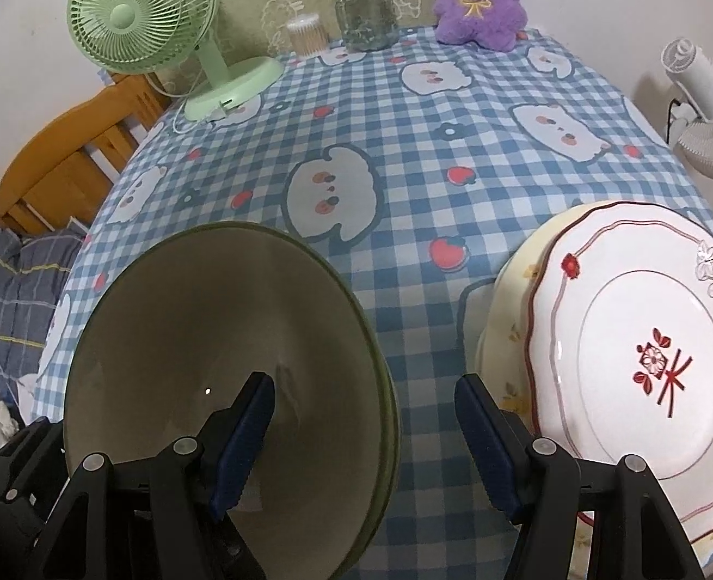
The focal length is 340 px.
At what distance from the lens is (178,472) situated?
63 mm

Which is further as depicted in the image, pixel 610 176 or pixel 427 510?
pixel 610 176

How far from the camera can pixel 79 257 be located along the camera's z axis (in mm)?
316

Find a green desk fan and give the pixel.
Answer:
(149, 23)

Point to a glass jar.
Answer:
(364, 10)

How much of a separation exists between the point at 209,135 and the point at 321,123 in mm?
162

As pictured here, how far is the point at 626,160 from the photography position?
21.5 cm

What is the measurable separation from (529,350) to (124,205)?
440mm

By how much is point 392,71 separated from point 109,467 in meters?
0.452

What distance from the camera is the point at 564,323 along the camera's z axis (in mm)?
124

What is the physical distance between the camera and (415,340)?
183 mm

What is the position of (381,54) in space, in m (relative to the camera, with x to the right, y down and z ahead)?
(0.034, -0.339, 0.396)

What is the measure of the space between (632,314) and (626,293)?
0.012 m

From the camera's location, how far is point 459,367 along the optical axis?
17.0cm

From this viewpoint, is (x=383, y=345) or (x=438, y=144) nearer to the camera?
(x=383, y=345)

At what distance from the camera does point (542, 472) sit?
6.2 centimetres

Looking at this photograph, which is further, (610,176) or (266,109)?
(266,109)

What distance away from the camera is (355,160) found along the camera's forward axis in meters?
0.273

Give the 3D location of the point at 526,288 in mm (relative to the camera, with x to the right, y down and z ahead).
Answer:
(76, -1, 137)
